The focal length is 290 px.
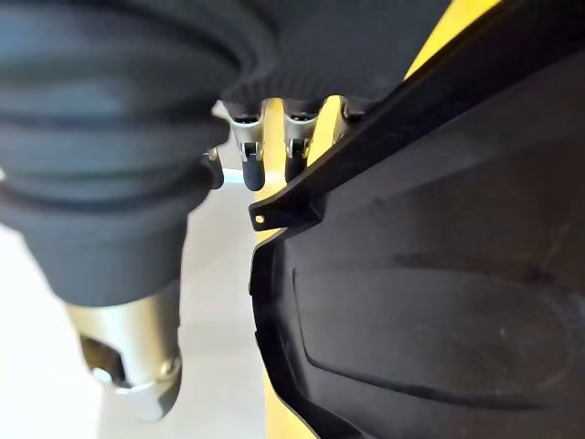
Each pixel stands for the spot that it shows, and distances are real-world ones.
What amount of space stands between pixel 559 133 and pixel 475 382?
10.0 cm

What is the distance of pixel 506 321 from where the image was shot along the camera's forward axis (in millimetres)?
110

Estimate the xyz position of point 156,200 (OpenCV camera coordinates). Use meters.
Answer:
(-0.023, -0.006, 0.055)

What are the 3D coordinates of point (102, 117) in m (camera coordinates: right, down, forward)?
(-0.026, -0.017, 0.043)

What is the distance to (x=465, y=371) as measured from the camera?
0.126 m

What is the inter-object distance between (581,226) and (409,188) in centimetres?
6.1

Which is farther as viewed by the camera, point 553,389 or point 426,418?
point 426,418

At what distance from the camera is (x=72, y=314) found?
0.067 metres

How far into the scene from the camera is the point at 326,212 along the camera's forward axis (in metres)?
0.192

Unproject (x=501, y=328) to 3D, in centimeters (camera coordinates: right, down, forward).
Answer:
(8.6, 3.7, 11.2)

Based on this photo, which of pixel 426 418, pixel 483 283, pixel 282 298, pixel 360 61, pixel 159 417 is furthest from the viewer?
pixel 282 298

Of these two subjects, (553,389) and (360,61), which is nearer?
(360,61)

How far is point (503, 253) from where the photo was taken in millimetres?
108

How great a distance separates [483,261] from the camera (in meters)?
0.114

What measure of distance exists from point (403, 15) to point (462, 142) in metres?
0.076

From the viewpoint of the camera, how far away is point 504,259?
108 millimetres

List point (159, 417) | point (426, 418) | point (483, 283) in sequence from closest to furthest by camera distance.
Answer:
point (159, 417) → point (483, 283) → point (426, 418)

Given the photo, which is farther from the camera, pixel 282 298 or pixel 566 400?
pixel 282 298

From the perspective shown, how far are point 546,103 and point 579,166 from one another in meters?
0.023

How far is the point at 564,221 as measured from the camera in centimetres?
9.2

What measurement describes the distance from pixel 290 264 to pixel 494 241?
0.152 m

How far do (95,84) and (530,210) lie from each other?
0.417 ft

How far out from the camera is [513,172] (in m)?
0.102
